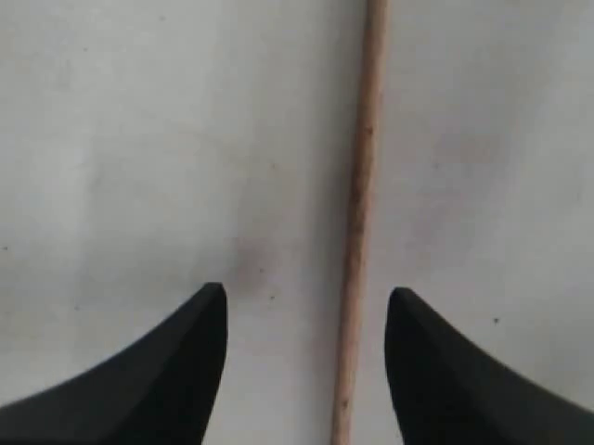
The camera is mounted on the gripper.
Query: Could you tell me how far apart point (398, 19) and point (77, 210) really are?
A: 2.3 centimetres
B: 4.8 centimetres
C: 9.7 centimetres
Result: C
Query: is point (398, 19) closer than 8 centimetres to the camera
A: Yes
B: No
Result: B
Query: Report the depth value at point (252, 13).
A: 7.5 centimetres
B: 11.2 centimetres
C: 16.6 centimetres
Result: B
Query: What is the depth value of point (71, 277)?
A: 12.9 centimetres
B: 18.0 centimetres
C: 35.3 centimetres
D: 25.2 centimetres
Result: A
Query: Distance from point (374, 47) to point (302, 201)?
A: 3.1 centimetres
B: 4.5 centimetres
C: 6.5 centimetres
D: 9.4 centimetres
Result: B
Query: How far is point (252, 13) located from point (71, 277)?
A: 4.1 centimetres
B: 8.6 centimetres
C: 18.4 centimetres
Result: B
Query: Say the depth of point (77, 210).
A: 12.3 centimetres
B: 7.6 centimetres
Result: A
